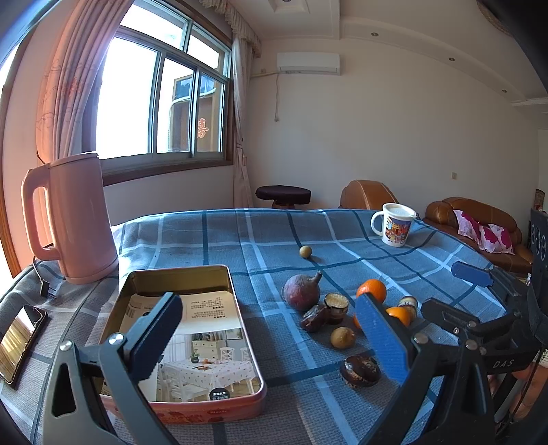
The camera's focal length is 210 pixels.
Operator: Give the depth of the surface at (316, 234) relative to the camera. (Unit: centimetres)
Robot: 51.0 cm
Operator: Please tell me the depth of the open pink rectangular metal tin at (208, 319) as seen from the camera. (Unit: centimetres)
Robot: 24.5 cm
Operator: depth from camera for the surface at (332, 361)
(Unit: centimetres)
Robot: 19.1 cm
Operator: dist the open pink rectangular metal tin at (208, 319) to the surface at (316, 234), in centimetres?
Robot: 34.7 cm
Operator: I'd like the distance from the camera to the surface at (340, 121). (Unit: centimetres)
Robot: 217.4 cm
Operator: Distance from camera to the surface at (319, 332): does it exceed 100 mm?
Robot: Yes
